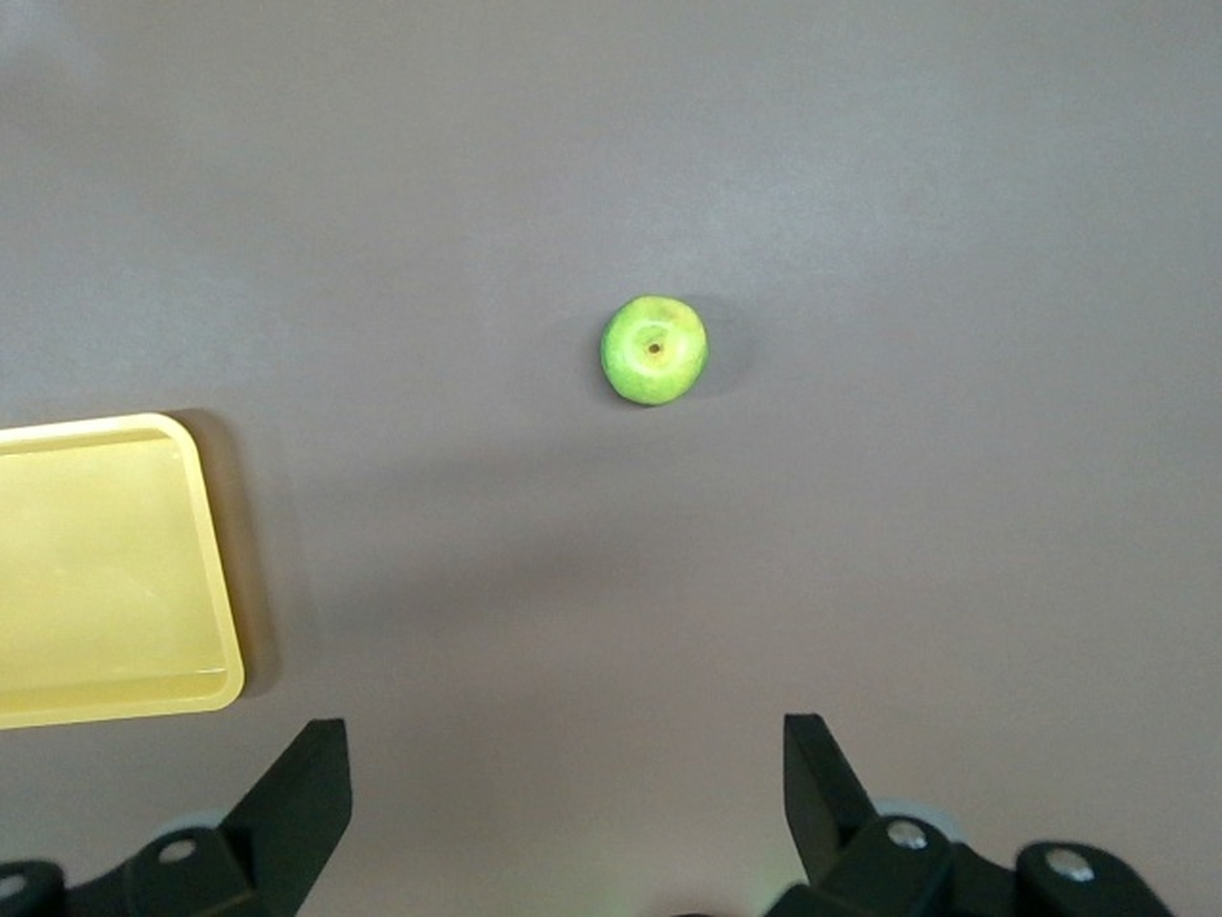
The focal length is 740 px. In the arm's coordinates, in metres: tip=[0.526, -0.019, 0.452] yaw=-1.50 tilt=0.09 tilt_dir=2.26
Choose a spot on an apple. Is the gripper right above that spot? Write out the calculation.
Apple: at (655, 344)
Where the gripper would land: (637, 441)
Gap right in the image ≈ 0.016 m
Gap up in the image ≈ 0.079 m
Image right, in the arm's axes = (cos(yaw), sin(yaw)) = (cos(-1.50), sin(-1.50)) = (0.071, -0.997)
Image up, in the arm's axes = (-sin(yaw), cos(yaw)) = (0.997, 0.071)
Move = gap right × image right + gap up × image up = 0.016 × (0.071, -0.997) + 0.079 × (0.997, 0.071) = (0.080, -0.010) m
New position = tip + move = (0.526, -0.019) + (0.080, -0.010) = (0.606, -0.029) m
Length of the move = √(0.080² + (-0.010)²) = 0.081 m
Lined up (within 0.02 m)? 0.081 ≥ 0.02, so no
